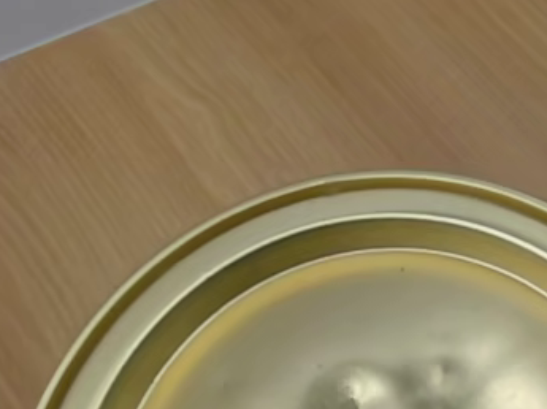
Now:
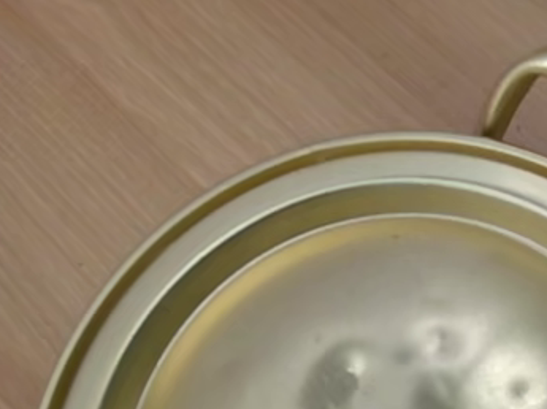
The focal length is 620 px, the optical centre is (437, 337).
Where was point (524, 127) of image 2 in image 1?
out of view
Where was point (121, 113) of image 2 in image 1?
[205, 198]
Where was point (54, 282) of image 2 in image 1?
hidden
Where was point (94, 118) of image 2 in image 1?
[180, 197]
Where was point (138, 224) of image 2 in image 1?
hidden
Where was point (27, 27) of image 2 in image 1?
[138, 111]
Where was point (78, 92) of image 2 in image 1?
[170, 173]
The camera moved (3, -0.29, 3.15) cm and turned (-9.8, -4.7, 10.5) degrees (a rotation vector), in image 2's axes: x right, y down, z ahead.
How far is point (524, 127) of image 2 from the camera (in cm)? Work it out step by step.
Match in image 1: out of view, so can't triangulate
Estimated depth ≈ 23.3 cm
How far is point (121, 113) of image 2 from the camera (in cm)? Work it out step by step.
Match in image 1: (205, 198)
Lens distortion: small
Without the rotation = (205, 198) rotated by (9.8, 4.7, -10.5) degrees = (220, 130)
Parallax in x = 220 − 121 = 99 px
Pixels from centre = 220 − 437 = -217 px
Depth = (focal length × move right − pixels from centre × move ahead) ÷ parallax = (620 × 3 − (-217) × 3.15) ÷ 99 = (1860 − (-683.55)) ÷ 99 = 2543.55 ÷ 99 = 25.7 cm
